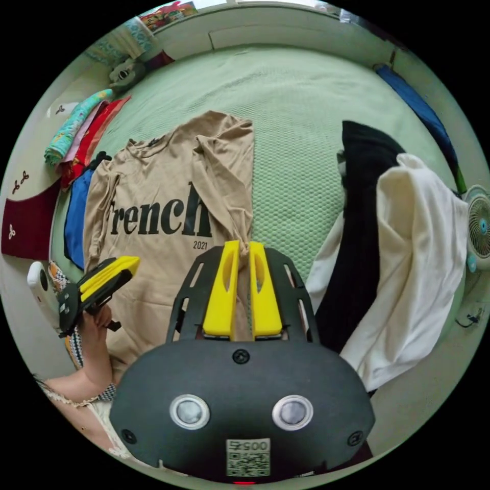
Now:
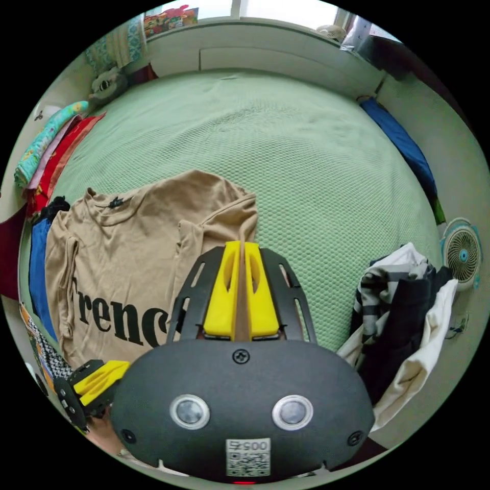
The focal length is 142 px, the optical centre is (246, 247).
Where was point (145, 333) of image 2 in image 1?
[162, 222]
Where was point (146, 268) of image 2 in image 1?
[172, 175]
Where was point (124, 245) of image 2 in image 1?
[158, 166]
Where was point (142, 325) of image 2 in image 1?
[161, 217]
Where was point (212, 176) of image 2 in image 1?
[221, 113]
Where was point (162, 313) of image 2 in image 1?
[178, 202]
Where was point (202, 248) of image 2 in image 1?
[212, 154]
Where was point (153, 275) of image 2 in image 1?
[176, 178]
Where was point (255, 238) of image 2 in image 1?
[250, 145]
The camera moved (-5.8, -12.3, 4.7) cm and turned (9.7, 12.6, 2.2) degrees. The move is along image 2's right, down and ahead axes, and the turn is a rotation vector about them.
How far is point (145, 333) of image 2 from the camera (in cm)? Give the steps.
In image 1: (162, 222)
Lens distortion: too large to triangulate
Depth by eye ≈ 14.8 cm
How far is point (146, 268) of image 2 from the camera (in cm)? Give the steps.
In image 1: (172, 175)
Lens distortion: too large to triangulate
Depth by eye ≈ 16.7 cm
